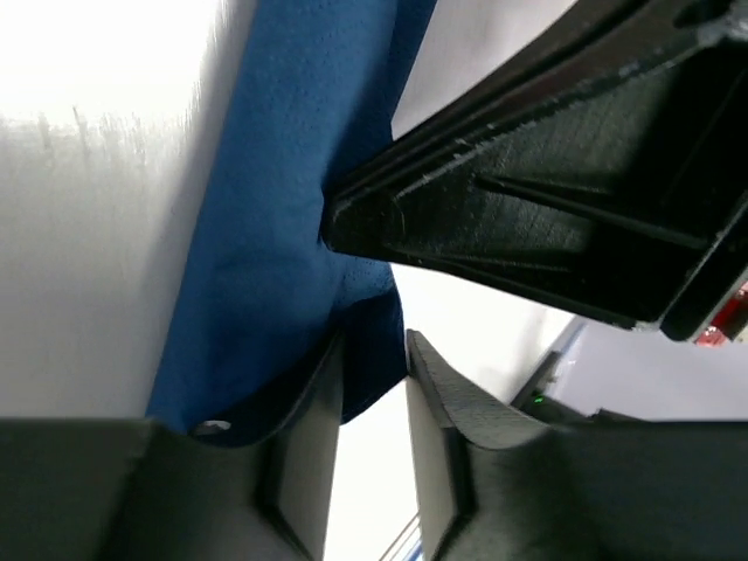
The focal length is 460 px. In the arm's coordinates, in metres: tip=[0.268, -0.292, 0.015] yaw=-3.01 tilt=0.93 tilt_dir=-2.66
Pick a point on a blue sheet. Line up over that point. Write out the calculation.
Blue sheet: at (325, 64)
Going straight down, the gripper lands at: (359, 337)
Offset right in the picture ≈ -0.010 m
Offset up in the picture ≈ 0.083 m
Picture right, in the arm's axes = (cos(yaw), sin(yaw)) = (cos(-3.01), sin(-3.01)) = (-0.991, -0.131)
Picture up, in the arm's axes = (-sin(yaw), cos(yaw)) = (0.131, -0.991)
Move = offset right × picture right + offset up × picture up = -0.010 × (-0.991, -0.131) + 0.083 × (0.131, -0.991) = (0.021, -0.081) m
Target = tip + move = (0.268, -0.292) + (0.021, -0.081) = (0.289, -0.373) m
Distance to move = √(0.021² + (-0.081)²) = 0.084 m
Lined up before the move (within 0.02 m)? 0.084 ≥ 0.02, so no
